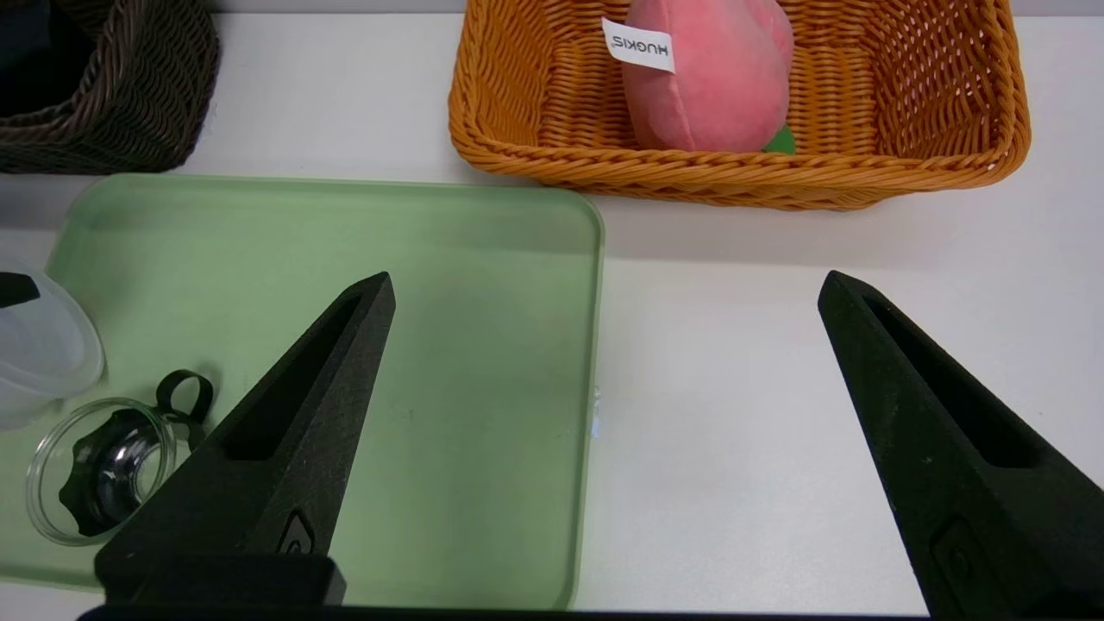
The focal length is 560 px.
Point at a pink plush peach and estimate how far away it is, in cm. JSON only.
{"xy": [708, 77], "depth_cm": 27.6}
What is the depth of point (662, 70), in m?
0.27
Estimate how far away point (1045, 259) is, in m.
0.34
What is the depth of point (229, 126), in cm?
42.7
